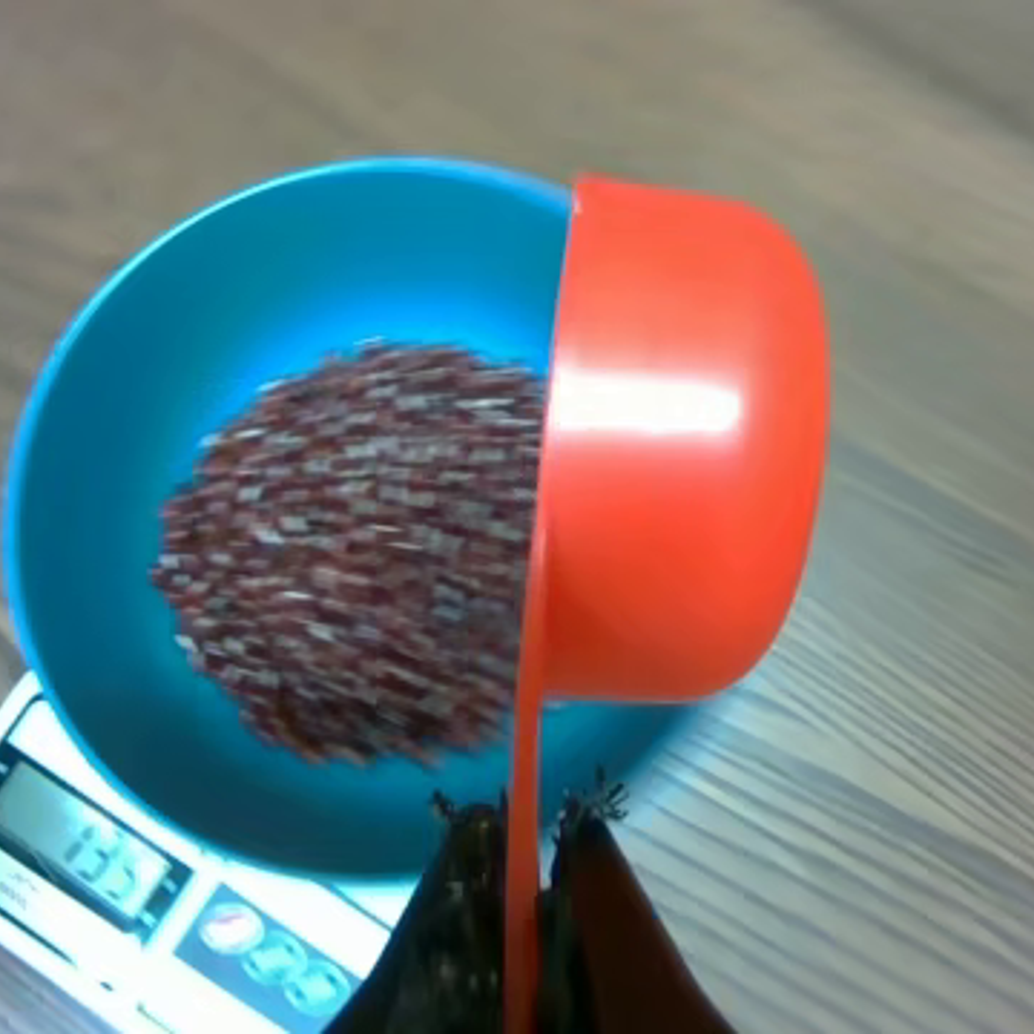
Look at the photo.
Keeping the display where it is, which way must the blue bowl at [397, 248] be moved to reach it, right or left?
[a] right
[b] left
b
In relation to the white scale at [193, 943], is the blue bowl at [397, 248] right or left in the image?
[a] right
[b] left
a
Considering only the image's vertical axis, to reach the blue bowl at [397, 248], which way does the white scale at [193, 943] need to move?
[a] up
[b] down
a
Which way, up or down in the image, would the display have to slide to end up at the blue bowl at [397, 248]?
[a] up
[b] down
a
